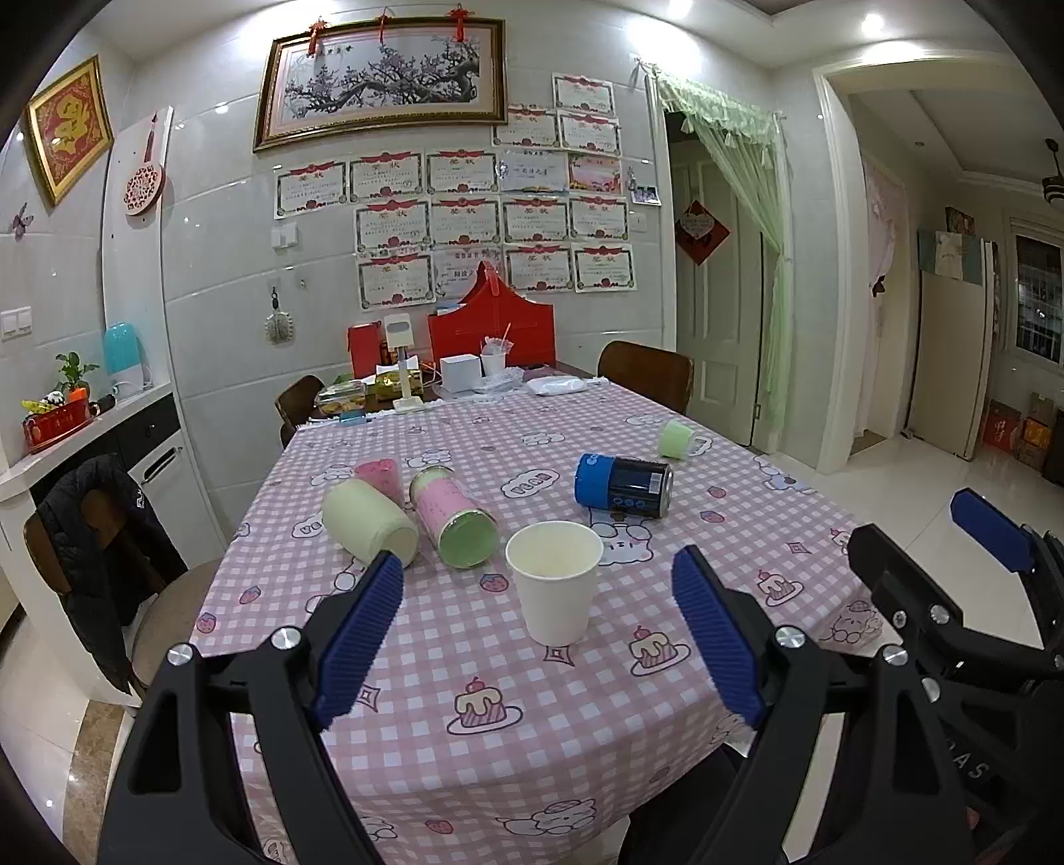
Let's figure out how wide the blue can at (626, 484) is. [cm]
Probably around 6.3 cm.
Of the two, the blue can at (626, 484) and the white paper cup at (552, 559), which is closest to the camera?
That would be the white paper cup.
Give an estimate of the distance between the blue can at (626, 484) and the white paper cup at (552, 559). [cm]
I'd say 17.3 cm.
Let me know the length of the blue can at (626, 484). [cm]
Around 11.4 cm, longest side.
